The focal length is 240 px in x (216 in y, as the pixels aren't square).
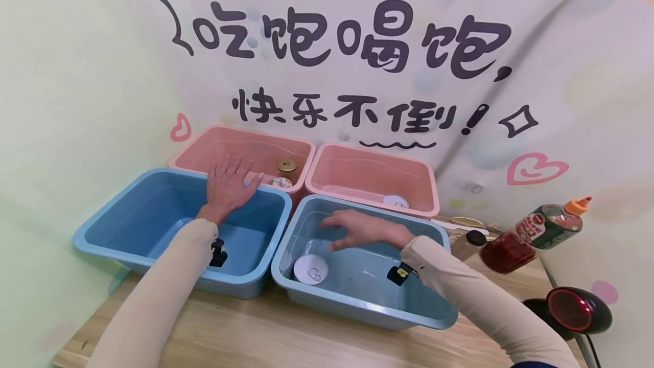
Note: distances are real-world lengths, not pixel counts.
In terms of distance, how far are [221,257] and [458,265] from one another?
1.276 feet

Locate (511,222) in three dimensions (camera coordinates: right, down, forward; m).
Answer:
(0.542, 0.126, 0.719)

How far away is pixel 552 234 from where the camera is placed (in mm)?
519

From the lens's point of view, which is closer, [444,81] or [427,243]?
[427,243]

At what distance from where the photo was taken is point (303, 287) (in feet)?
1.314

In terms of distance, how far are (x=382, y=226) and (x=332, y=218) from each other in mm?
95

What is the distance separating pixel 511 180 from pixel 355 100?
46.7cm

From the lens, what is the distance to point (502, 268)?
0.640 metres

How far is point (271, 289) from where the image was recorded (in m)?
0.564

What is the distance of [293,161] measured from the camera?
67.1cm

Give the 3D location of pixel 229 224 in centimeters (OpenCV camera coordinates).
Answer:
(-26.7, 12.0, 66.0)

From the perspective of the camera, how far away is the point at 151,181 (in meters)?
0.506

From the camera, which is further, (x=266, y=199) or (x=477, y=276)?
(x=266, y=199)

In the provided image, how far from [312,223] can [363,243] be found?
0.693 feet

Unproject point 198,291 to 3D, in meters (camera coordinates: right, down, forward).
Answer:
(-0.288, 0.262, 0.540)

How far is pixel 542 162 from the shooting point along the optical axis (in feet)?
1.905

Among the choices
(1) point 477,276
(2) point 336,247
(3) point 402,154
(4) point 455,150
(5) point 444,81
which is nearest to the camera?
(1) point 477,276

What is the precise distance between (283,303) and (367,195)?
1.277ft

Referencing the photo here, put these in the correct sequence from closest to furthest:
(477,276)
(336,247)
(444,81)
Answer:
(477,276) < (336,247) < (444,81)

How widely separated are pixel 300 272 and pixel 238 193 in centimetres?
22.6

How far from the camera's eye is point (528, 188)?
2.100ft

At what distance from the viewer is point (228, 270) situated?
2.266 feet

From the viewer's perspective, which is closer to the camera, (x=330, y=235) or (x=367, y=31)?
(x=367, y=31)
